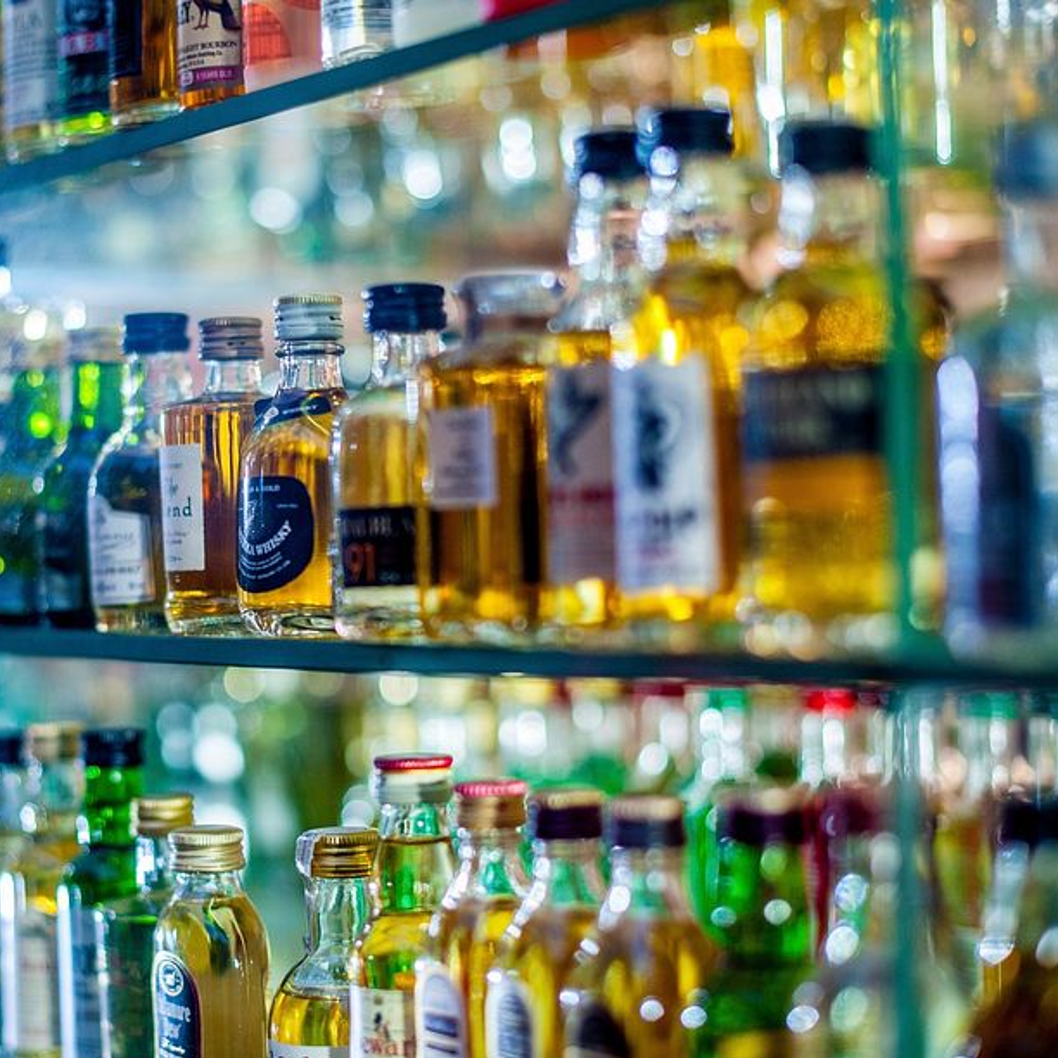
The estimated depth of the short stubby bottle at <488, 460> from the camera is 75.1 cm.
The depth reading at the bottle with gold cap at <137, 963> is 91.5 cm.
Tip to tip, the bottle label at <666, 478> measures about 5.2 cm.
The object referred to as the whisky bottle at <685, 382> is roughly 12.4 cm long.
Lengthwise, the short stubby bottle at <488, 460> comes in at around 9.1 cm.
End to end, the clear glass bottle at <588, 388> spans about 12.2 cm.
